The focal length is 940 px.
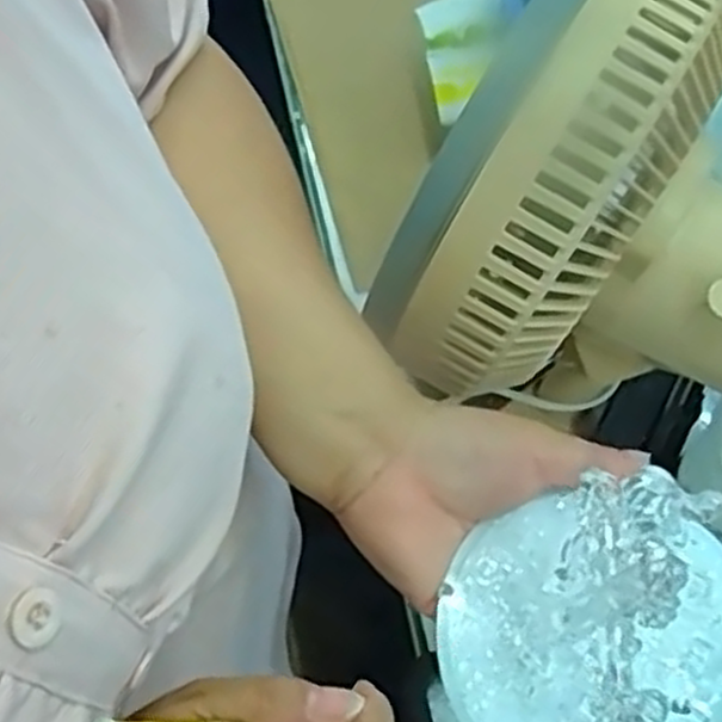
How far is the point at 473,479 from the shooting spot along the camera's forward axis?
0.365 meters

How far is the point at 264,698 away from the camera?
0.991 ft

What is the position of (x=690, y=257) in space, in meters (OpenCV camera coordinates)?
(0.149, -0.047, 0.441)

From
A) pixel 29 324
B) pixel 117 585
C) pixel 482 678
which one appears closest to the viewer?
pixel 29 324

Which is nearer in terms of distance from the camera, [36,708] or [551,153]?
[36,708]

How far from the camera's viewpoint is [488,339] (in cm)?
48.3

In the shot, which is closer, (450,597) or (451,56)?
(450,597)

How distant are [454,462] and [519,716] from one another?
9.7 centimetres

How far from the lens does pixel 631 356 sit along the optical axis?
20.76 inches

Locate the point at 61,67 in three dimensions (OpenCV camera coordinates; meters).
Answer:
(-0.079, -0.077, 0.244)

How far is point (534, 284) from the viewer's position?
47.7cm

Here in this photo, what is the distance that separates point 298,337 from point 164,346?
0.368ft

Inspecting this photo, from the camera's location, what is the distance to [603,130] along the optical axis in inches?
18.57

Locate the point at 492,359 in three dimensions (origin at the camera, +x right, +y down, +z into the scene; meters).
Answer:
(0.066, 0.000, 0.481)

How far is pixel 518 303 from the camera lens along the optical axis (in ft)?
1.571

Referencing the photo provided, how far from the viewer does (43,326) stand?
0.230m

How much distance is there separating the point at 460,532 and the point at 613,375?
0.206 m

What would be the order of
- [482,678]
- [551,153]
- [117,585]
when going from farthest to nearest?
1. [551,153]
2. [482,678]
3. [117,585]

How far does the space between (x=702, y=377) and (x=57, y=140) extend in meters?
0.344

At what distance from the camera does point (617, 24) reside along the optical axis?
17.93 inches

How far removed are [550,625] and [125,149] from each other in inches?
9.29

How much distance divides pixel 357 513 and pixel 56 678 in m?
0.143

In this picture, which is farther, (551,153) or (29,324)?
(551,153)
